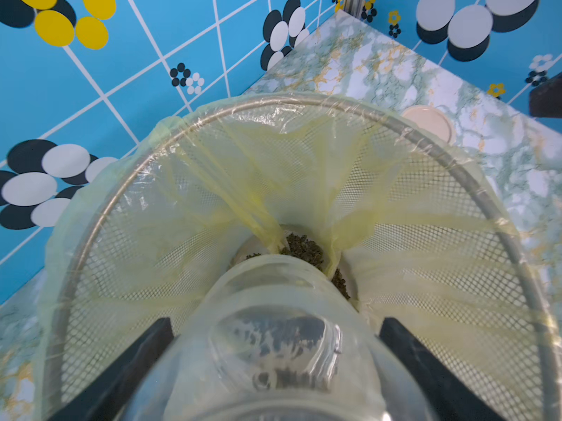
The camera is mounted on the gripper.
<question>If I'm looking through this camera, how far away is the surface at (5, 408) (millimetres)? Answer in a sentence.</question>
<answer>The distance between the lens and the surface at (5, 408) is 346 mm.</answer>
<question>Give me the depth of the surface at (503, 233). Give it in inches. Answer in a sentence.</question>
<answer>Measured from the camera, the surface at (503, 233) is 5.5 in away.</answer>
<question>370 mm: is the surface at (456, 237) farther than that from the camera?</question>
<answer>no</answer>
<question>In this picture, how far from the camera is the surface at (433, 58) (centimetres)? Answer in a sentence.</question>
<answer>The camera is separated from the surface at (433, 58) by 57.6 cm.</answer>
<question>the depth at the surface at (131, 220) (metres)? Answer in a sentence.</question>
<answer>In this image, the depth of the surface at (131, 220) is roughly 0.161 m.</answer>
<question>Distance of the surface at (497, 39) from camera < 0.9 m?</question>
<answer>yes</answer>
